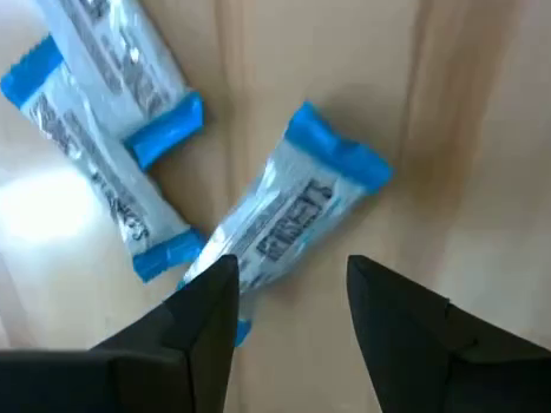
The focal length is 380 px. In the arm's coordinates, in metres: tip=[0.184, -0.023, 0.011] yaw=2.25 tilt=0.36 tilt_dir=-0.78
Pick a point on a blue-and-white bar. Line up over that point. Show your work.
Blue-and-white bar: at (299, 218)
Going straight down, the gripper lands at: (306, 249)
Offset right in the image ≈ -0.002 m
Offset up in the image ≈ 0.010 m
Image right, in the arm's axes = (cos(yaw), sin(yaw)) = (cos(2.25), sin(2.25)) = (-0.628, 0.778)
Image up, in the arm's axes = (-sin(yaw), cos(yaw)) = (-0.778, -0.628)
Move = offset right · image right + offset up · image up = -0.002 · (-0.628, 0.778) + 0.010 · (-0.778, -0.628) = (-0.007, -0.008) m
Target = tip + move = (0.184, -0.023) + (-0.007, -0.008) = (0.177, -0.031) m
Length of the move = √((-0.007)² + (-0.008)²) = 0.011 m
Lined up already (within 0.02 m)? 0.011 < 0.02, so yes
